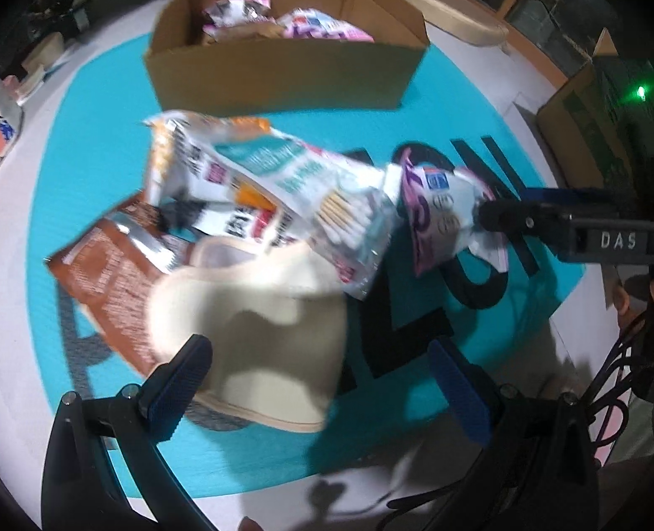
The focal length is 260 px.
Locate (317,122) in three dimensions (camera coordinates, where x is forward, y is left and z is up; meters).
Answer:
(0.229, 0.010, 0.144)

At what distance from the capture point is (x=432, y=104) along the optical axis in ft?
0.848

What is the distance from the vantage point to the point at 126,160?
0.208 meters

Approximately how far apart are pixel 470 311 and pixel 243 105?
27.5cm

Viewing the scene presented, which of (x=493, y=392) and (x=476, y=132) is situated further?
(x=476, y=132)

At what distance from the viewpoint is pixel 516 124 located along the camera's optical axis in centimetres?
28.2

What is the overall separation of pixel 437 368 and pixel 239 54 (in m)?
0.237

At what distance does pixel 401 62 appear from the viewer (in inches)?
6.69

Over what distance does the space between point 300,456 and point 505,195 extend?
320 mm

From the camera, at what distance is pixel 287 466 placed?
146 mm

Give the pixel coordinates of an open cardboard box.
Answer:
[283,71]

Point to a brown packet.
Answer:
[107, 276]

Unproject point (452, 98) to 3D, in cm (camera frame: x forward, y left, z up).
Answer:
(27.0, -17.6, 23.4)

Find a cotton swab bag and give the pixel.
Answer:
(287, 188)

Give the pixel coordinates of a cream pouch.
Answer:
[262, 343]

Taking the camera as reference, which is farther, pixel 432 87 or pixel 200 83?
pixel 432 87

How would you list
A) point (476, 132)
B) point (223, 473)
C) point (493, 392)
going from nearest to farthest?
1. point (493, 392)
2. point (223, 473)
3. point (476, 132)

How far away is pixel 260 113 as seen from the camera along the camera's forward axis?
217mm

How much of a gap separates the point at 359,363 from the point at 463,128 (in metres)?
0.291

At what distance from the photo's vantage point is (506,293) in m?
0.197

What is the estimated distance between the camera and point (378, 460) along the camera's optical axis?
0.498 feet
